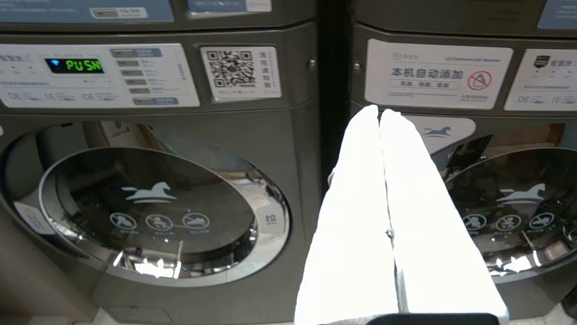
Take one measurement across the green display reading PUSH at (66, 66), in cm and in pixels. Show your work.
Physical size: about 6.8 cm
Endpoints: (47, 66), (100, 66)
Apparent size = 100 - 47 = 53 px
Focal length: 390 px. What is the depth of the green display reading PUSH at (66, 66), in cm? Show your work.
Depth = focal length * physical size / apparent size = 390 * 6.8 / 53 = 50.0 cm
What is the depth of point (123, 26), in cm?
47.2
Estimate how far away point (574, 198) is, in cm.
77.9
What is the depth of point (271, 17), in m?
0.48
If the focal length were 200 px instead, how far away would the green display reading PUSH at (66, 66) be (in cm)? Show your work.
Depth = focal length * physical size / apparent size = 200 * 6.8 / 53 = 25.7 cm
